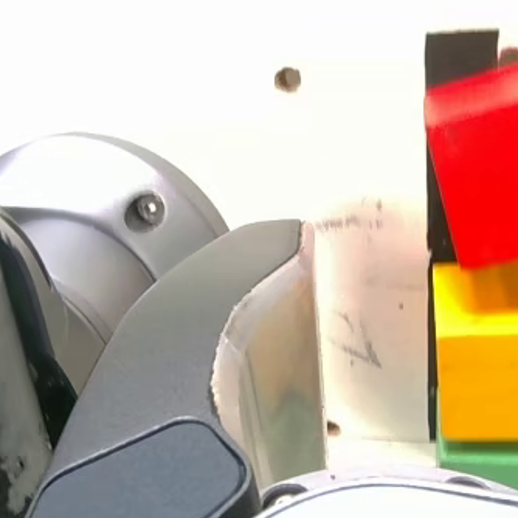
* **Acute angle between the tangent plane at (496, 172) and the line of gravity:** 89 degrees
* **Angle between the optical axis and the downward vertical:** 29 degrees
